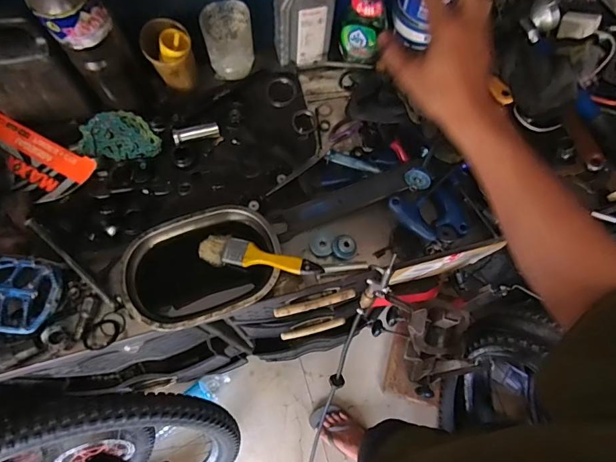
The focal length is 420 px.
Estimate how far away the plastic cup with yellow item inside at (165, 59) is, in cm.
62.2
